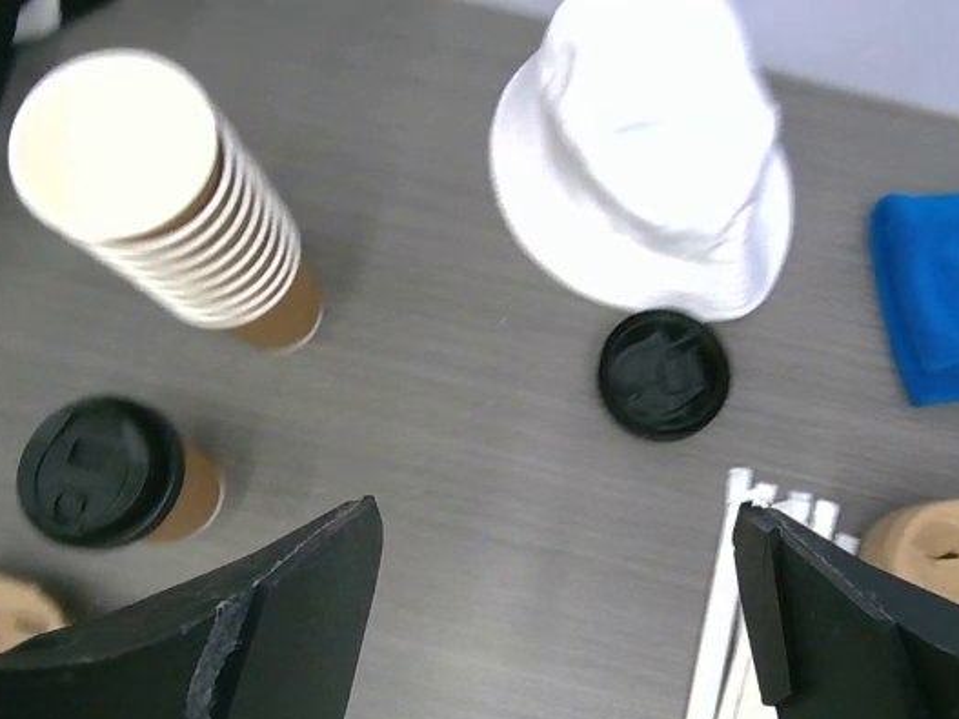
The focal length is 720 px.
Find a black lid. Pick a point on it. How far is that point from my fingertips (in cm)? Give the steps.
Where the fingertips would meet: at (558, 522), depth ≈ 14.9 cm
Black lid: at (665, 372), depth ≈ 49.4 cm
Ahead = object depth − fingertip depth = 49.4 − 14.9 = 34.5 cm
Right of the fingertips ≈ 6.7 cm
Down from the fingertips ≈ -6.2 cm
Distance = √(ahead² + right² + down²) = √(34.5² + 6.7² + (-6.2)²) = 35.7 cm
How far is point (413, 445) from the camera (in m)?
0.498
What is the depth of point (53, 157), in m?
0.308
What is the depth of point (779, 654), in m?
0.127
